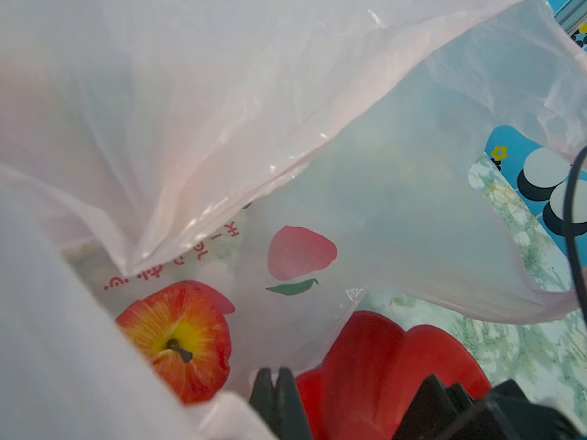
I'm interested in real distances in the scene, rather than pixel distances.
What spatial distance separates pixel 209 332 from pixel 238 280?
9.7 cm

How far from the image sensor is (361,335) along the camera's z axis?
9.92 inches

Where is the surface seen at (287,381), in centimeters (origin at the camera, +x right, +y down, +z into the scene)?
(-0.2, 3.6, 8.3)

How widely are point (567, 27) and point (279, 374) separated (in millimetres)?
852

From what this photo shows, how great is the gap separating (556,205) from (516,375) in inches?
17.46

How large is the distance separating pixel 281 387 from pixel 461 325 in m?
0.364

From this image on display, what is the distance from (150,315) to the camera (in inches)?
6.59

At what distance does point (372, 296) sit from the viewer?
34.2cm

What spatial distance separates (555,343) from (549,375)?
6.2 cm

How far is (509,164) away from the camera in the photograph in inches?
29.44

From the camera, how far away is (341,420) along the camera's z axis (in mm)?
253

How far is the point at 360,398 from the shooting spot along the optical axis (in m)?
0.265

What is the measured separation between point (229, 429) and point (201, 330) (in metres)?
0.120

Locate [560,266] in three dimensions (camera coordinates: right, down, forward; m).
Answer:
(0.445, 0.071, 0.592)

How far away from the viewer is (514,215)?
2.019 ft

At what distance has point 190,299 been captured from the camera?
0.178m

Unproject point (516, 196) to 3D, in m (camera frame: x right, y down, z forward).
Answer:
(0.429, -0.045, 0.669)

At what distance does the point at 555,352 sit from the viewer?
1.474 ft
